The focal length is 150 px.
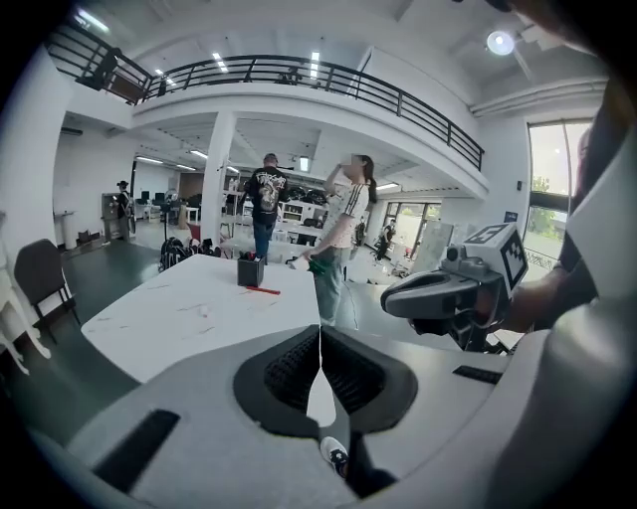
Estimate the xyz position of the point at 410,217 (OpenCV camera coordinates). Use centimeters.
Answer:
(340.9, -129.9, 494.0)

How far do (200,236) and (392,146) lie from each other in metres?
3.36

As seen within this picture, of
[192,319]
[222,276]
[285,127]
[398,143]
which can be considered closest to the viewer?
[192,319]

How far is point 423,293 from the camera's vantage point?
0.13m

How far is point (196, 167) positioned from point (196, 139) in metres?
1.81

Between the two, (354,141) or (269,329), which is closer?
(269,329)

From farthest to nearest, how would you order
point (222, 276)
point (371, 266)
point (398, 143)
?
point (371, 266) → point (398, 143) → point (222, 276)

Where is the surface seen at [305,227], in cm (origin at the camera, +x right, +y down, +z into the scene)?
(-24.3, -49.8, 290.6)

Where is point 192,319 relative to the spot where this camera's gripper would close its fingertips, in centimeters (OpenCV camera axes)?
(-37.2, 14.3, 23.3)

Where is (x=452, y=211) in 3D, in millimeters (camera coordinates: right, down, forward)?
(3895, -1197, 3416)

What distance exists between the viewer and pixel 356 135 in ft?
6.36

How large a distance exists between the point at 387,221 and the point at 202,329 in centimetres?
625.8

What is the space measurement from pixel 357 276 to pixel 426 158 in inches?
110.02

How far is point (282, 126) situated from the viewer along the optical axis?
248.4cm

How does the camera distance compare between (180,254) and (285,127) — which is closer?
(180,254)

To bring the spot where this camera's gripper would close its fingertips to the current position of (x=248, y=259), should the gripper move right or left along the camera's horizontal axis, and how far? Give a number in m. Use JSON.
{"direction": "left", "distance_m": 0.280}

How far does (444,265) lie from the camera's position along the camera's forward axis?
0.18 m

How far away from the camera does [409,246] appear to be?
16.234 ft

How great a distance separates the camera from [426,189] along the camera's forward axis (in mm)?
4153

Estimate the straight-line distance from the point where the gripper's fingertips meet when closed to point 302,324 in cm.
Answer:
38.6

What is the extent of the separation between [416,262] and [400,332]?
3330mm

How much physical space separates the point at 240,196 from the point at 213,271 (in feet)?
6.17

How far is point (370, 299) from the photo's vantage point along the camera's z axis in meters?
2.21

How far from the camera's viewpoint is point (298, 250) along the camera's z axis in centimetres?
279.4

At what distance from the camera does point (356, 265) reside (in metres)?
4.29

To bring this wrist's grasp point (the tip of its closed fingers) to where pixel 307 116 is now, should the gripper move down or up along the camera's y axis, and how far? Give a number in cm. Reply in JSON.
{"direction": "up", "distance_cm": 196.3}
